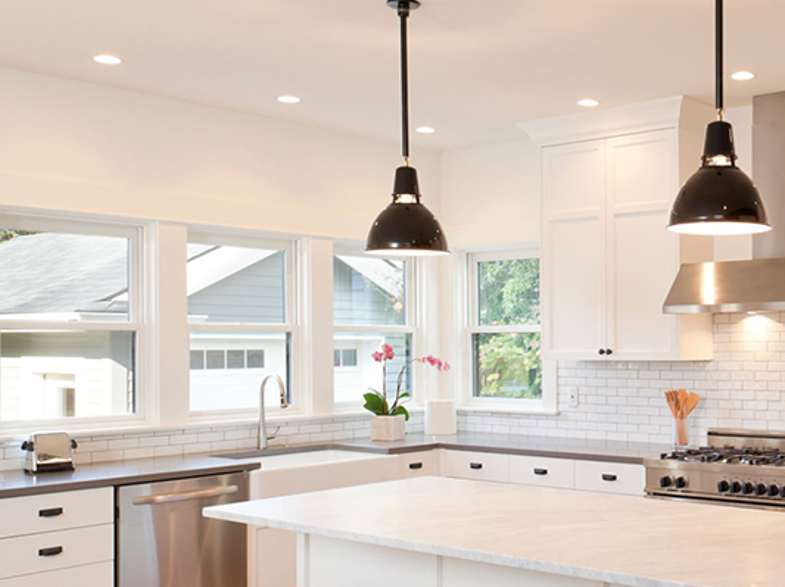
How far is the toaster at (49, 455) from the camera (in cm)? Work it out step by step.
Edges: (21, 447), (78, 447)
Real span: about 25.3 cm
Span in the image = 78 - 21 = 57 px
Focal length: about 1010 px
Distance from the camera = focal length * real span / span in the image = 1010 * 25.3 / 57 = 448.3 cm
